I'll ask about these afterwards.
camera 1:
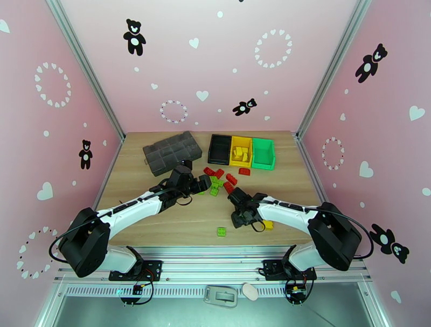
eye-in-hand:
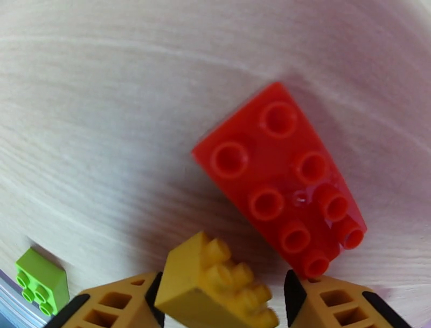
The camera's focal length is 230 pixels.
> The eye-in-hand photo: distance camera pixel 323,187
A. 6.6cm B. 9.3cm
A
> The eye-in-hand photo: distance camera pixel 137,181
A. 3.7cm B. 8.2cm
B
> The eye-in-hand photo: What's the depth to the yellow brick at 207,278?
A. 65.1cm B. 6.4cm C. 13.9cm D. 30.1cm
B
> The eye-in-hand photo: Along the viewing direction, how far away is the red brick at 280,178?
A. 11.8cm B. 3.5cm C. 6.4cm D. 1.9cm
C
